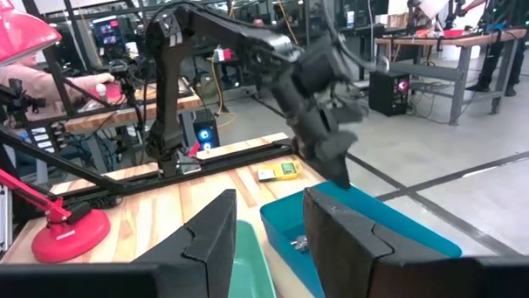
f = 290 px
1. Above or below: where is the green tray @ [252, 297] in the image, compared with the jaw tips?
Below
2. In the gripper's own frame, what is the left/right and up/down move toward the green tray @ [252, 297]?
0.4 centimeters to the left / 28.5 centimeters down
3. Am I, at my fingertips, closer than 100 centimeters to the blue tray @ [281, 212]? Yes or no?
Yes
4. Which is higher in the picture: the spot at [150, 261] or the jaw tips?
The jaw tips
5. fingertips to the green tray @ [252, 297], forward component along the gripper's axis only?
22.3 centimeters
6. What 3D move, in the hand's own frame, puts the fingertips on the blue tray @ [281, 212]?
5.1 centimeters to the right / 23.0 centimeters down / 36.7 centimeters forward
